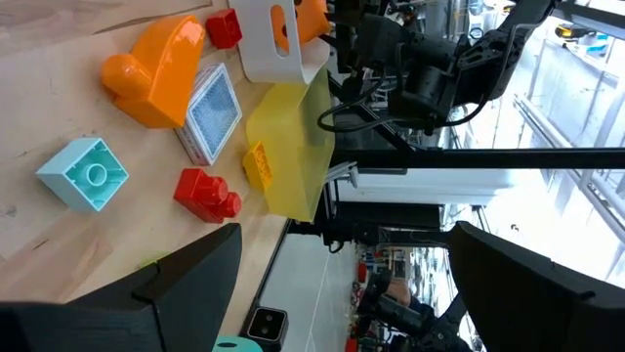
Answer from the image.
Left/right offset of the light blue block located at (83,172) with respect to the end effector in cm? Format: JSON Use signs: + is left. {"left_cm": 14.3}
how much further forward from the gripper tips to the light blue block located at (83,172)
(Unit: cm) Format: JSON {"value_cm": 7.2}
